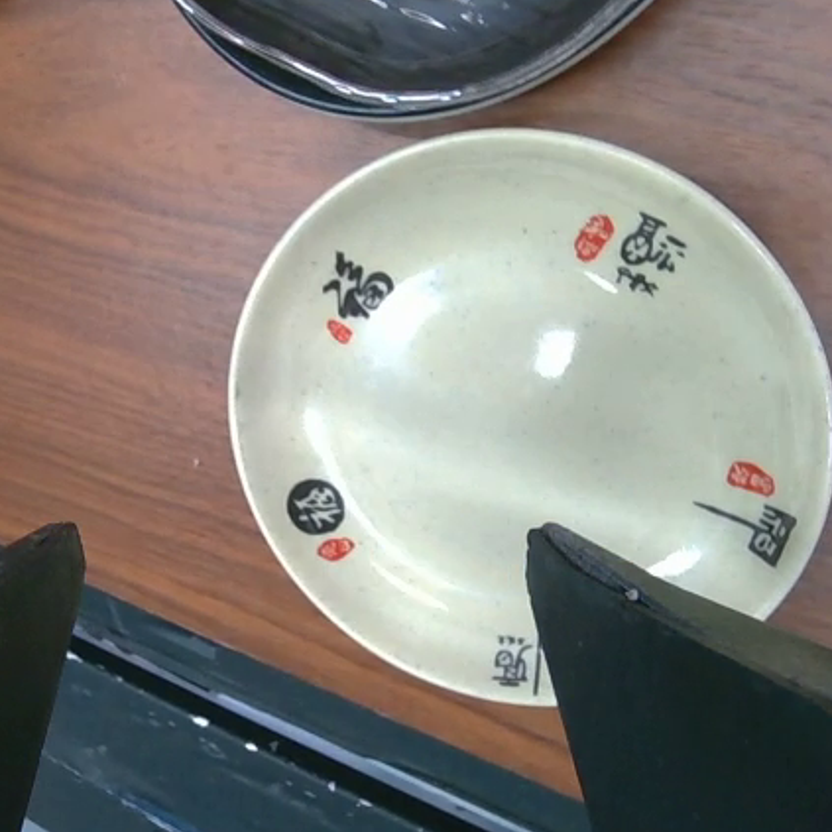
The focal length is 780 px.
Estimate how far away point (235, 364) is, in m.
0.22
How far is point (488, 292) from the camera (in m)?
0.20
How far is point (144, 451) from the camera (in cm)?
27.5
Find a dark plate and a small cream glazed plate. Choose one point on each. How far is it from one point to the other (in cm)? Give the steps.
Dark plate: at (358, 30), depth ~ 17.3 cm
Small cream glazed plate: at (512, 331), depth ~ 19.9 cm
Gap across the image ~ 7.6 cm
Depth gap = 19.9 - 17.3 = 2.6 cm
Total distance = sqrt(gap across the image**2 + depth gap**2) = sqrt(7.6**2 + 2.6**2) = 8.0 cm
